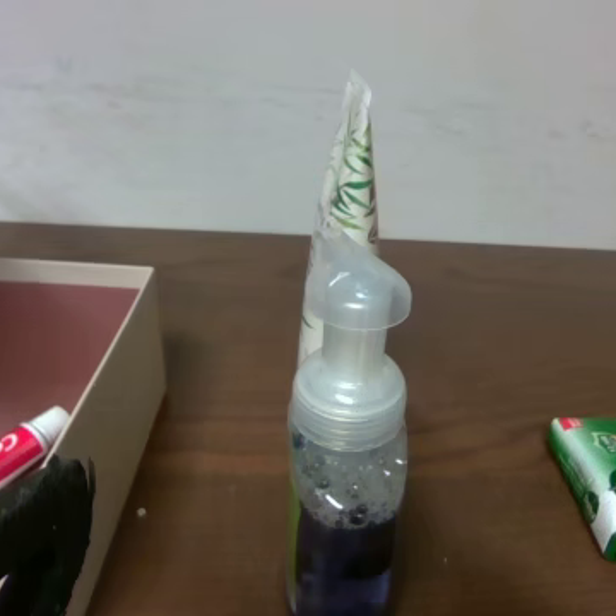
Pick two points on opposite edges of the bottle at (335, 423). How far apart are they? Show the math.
True span ≈ 4.1 cm
Edge pixels: (289, 422), (404, 425)
Apparent span = √((404 - 289)² + (425 - 422)²) = 115 px
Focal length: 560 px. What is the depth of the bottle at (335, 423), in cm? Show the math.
Distance from the camera = focal length × true span / apparent span = 560 × 4.1 / 115 = 20.0 cm
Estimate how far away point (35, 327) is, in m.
0.34
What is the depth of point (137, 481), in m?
0.31
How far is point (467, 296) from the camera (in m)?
0.53
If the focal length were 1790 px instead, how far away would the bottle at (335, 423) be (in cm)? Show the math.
Distance from the camera = focal length × true span / apparent span = 1790 × 4.1 / 115 = 63.8 cm
